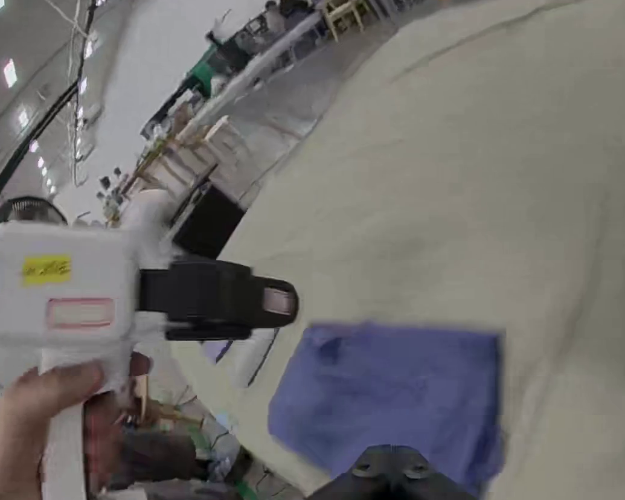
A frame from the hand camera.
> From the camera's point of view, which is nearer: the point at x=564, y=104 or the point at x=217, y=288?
The point at x=217, y=288
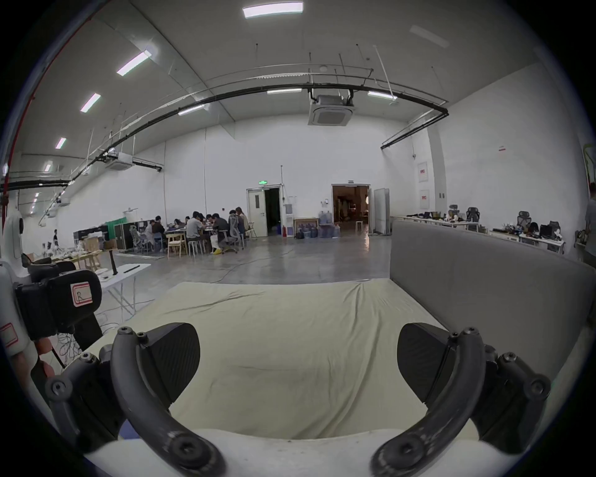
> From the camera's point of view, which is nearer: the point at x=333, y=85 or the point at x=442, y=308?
The point at x=442, y=308
